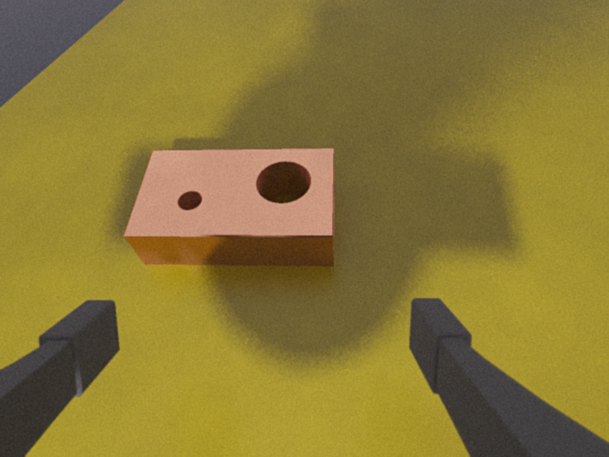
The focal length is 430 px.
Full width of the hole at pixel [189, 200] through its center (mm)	10 millimeters
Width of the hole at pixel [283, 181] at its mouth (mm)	24 millimeters
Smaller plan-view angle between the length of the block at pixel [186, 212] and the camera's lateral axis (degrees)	3°
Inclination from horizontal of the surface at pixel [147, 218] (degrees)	0°
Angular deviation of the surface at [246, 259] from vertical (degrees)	0°
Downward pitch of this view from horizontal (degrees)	55°
